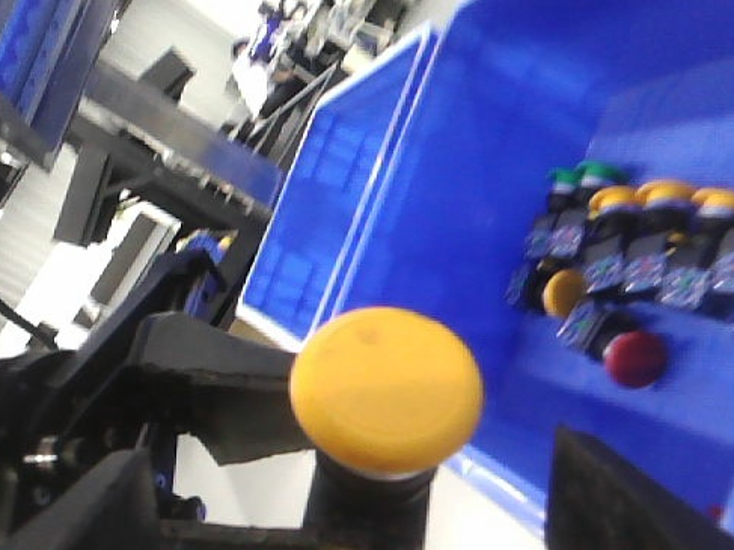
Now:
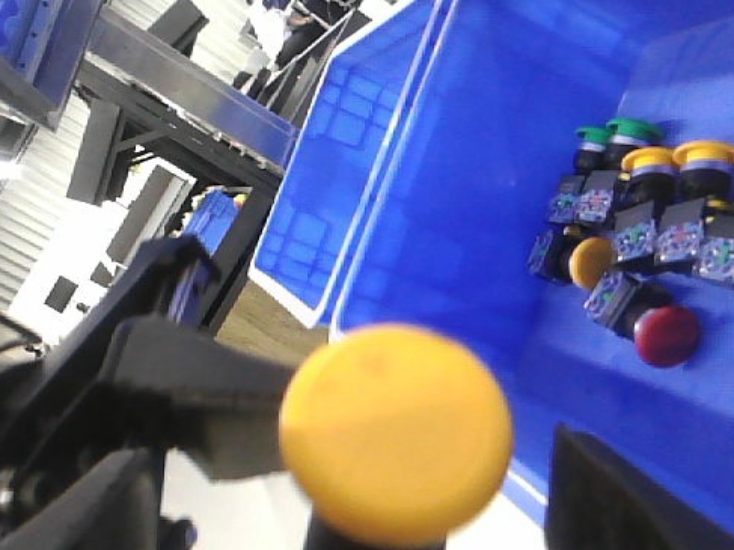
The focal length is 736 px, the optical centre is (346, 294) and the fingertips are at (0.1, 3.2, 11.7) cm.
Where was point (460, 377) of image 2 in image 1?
[440, 345]
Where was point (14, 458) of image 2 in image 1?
[52, 430]
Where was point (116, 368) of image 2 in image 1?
[142, 354]
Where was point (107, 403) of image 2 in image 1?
[133, 384]
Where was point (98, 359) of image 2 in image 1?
[125, 348]
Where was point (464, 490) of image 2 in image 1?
[445, 430]
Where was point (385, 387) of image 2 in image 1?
[378, 352]
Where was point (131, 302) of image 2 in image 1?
[150, 304]
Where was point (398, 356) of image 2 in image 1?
[387, 329]
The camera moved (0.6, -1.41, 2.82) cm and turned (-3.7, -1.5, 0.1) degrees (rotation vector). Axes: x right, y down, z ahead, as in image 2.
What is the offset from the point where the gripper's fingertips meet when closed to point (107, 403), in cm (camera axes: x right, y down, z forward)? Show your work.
Match in image 1: (133, 384)
Lens distortion: small
Corrected for the turn = (133, 384) rotated by (3.7, 1.5, -0.1) degrees = (155, 336)
Disparity in y = 336 - 403 = -67 px
Pixels from centre = 336 - 294 = 42 px
Depth = (focal length * move down - pixels from centre * move ahead) / disparity = (736 * (-1.41) - 42 * 2.82) / (-67) = (-1037.76 - 118.44) / (-67) = -1156.2 / (-67) = 17.3 cm
Right of the camera = (x - centre x) * depth / focal length = (107 - 346) * 17.3 / 736 = -5.6 cm
Down from the camera = (y - centre y) * depth / focal length = (403 - 294) * 17.3 / 736 = 2.6 cm
Offset = (right, down, depth) - fingertips = (-5.6, 2.6, 17.3) - (0.1, 3.2, 11.7) = (-5.7, -0.6, 5.6) cm
If I closed now, would that point be between the fingertips? no
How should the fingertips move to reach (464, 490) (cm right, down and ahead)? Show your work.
Match in image 1: (445, 430)
Lens distortion: small
Corrected for the turn = (445, 430) rotated by (3.7, 1.5, -0.1) degrees = (464, 382)
Disparity in y = 382 - 490 = -108 px
Pixels from centre = 382 - 294 = 88 px
Depth = (focal length * move down - pixels from centre * move ahead) / disparity = (736 * (-1.41) - 88 * 2.82) / (-108) = (-1037.76 - 248.16) / (-108) = -1285.92 / (-108) = 11.9 cm
Right of the camera = (x - centre x) * depth / focal length = (464 - 346) * 11.9 / 736 = 1.9 cm
Down from the camera = (y - centre y) * depth / focal length = (490 - 294) * 11.9 / 736 = 3.2 cm
Offset = (right, down, depth) - fingertips = (1.9, 3.2, 11.9) - (0.1, 3.2, 11.7) = (1.8, 0.0, 0.2) cm
If I closed now, would that point be between the fingertips? yes
